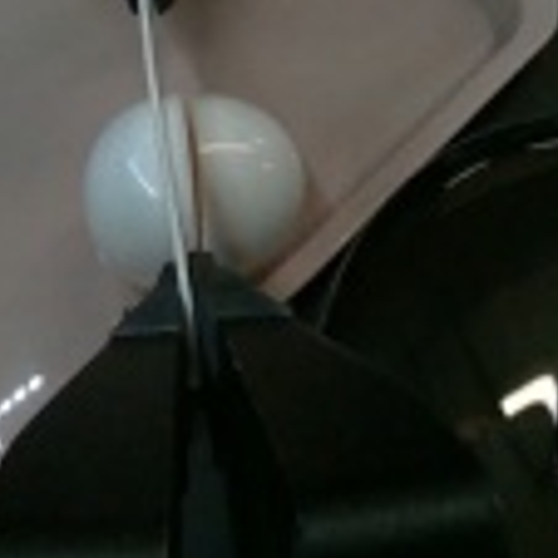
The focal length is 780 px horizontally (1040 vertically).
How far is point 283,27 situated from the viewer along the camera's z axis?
232 millimetres

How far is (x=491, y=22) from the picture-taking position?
0.231m

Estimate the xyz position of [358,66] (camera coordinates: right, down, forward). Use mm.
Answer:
(23, -47, 227)

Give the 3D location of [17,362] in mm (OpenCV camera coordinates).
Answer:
(-66, 16, 193)

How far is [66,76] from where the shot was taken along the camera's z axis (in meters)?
0.225

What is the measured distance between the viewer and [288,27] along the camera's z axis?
232 mm

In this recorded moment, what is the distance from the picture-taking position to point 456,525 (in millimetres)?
77

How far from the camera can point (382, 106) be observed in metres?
0.222

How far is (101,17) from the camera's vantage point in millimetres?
233

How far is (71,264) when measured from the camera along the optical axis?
0.203m

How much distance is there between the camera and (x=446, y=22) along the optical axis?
0.233 meters
